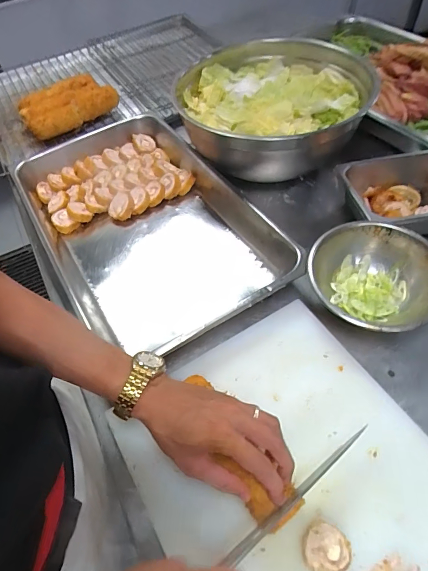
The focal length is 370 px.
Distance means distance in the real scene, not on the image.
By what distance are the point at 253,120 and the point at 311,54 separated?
0.243 m

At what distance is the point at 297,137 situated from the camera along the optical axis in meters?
0.583

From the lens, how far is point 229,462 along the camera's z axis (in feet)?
1.297

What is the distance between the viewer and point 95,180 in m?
0.744

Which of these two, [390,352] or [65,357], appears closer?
[65,357]

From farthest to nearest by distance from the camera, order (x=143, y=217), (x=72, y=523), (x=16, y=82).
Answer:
(x=16, y=82)
(x=143, y=217)
(x=72, y=523)

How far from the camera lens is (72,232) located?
69.2 cm

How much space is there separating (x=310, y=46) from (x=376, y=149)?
0.889 feet

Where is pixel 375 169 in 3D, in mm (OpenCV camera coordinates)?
(291, -212, 700)

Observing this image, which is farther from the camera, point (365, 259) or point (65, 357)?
point (365, 259)

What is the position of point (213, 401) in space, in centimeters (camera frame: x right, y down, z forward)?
(-0.1, 11.6, 37.5)

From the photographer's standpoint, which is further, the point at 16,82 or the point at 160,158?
the point at 16,82

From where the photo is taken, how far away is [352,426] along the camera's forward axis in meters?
0.454

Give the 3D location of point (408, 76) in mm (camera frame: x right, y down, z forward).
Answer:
(415, -451, 831)

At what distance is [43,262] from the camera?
64.4cm

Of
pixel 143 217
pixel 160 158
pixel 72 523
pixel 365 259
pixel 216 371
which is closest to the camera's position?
pixel 72 523

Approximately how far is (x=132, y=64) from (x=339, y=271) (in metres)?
0.889

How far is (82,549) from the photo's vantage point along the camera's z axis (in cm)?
35.7

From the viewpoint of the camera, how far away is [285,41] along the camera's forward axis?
797 mm

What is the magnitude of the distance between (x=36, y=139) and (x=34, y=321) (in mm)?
618

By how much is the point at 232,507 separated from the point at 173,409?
134 millimetres

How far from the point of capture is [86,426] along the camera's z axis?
17.66 inches

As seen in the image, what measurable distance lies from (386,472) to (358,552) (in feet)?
0.283
